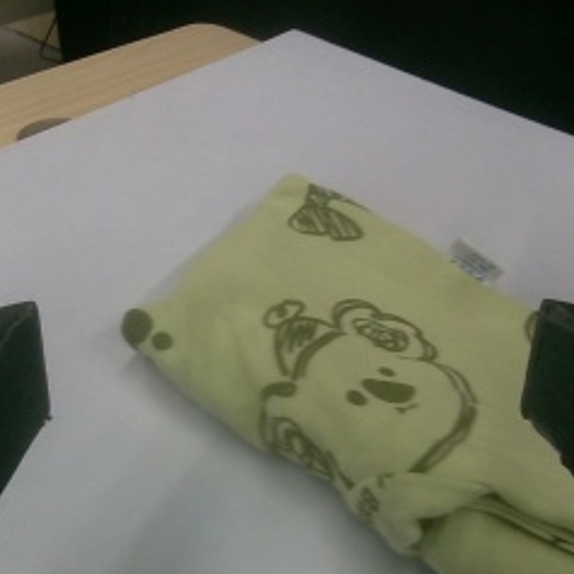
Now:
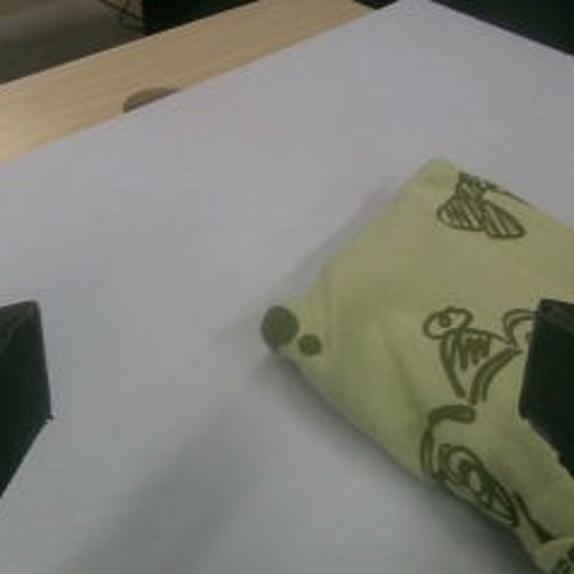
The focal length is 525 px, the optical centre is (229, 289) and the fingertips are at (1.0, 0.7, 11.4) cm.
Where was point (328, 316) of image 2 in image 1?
[180, 314]
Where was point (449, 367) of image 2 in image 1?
[279, 351]
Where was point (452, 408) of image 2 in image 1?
[277, 385]
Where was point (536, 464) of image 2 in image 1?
[340, 424]
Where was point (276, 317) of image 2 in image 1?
[133, 318]
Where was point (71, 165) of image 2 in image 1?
out of view
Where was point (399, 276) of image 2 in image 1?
[245, 276]
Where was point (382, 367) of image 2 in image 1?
[226, 356]
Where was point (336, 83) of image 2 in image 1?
[216, 109]
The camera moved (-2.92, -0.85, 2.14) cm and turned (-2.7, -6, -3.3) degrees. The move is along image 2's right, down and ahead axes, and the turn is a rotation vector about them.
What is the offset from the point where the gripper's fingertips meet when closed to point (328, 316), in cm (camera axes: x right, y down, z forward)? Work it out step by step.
Same point in image 1: (180, 314)
Lens distortion: small
Without the rotation = (180, 314) rotated by (2.7, 6, 3.3) degrees = (234, 288)
Shift in x = 234 - 328 = -94 px
Pixels from centre = 234 - 229 = 5 px
Depth = (focal length * move right - pixels from centre * move ahead) / shift = (525 * (-2.92) - 5 * 2.14) / (-94) = (-1533 - 10.7) / (-94) = -1543.7 / (-94) = 16.4 cm
Right of the camera = (x - centre x) * depth / focal length = (328 - 229) * 16.4 / 525 = 3.1 cm
Down from the camera = (y - centre y) * depth / focal length = (316 - 289) * 16.4 / 525 = 0.8 cm
From the fingertips = (right, down, depth) - fingertips = (3.1, 0.8, 16.4) - (1.0, 0.7, 11.4) = (2.1, 0.1, 5.0) cm
Between the fingers? no
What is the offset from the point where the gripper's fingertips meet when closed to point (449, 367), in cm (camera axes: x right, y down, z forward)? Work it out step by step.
Same point in image 1: (279, 351)
Lens distortion: small
Without the rotation = (279, 351) rotated by (2.7, 6, 3.3) degrees = (332, 331)
Shift in x = 332 - 449 = -117 px
Pixels from centre = 332 - 229 = 103 px
Depth = (focal length * move right - pixels from centre * move ahead) / shift = (525 * (-2.92) - 103 * 2.14) / (-117) = (-1533 - 220.42) / (-117) = -1753.42 / (-117) = 15.0 cm
Right of the camera = (x - centre x) * depth / focal length = (449 - 229) * 15.0 / 525 = 6.3 cm
Down from the camera = (y - centre y) * depth / focal length = (367 - 289) * 15.0 / 525 = 2.2 cm
From the fingertips = (right, down, depth) - fingertips = (6.3, 2.2, 15.0) - (1.0, 0.7, 11.4) = (5.3, 1.5, 3.6) cm
Between the fingers? no
